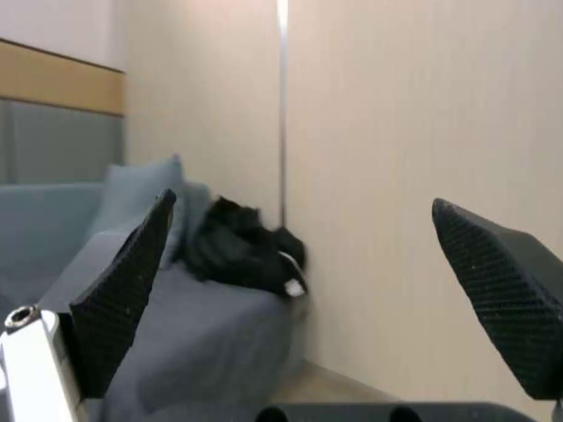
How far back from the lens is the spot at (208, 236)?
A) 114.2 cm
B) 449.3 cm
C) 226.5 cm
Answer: A
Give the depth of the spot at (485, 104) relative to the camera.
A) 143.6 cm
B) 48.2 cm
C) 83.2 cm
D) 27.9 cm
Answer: C
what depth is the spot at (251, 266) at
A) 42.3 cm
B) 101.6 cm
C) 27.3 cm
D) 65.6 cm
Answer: B
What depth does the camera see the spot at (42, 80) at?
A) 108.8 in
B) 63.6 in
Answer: B
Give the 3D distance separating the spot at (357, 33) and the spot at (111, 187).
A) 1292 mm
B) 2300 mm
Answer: A
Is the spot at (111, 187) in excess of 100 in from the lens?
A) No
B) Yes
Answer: A
